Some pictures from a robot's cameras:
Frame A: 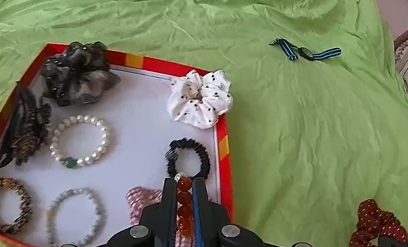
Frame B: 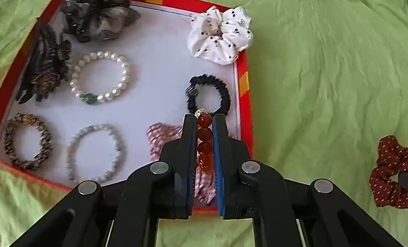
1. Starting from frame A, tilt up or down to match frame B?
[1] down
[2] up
[1]
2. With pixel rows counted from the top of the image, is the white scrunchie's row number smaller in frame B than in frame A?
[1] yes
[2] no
[1]
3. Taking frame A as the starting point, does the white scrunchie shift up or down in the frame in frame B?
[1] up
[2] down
[1]
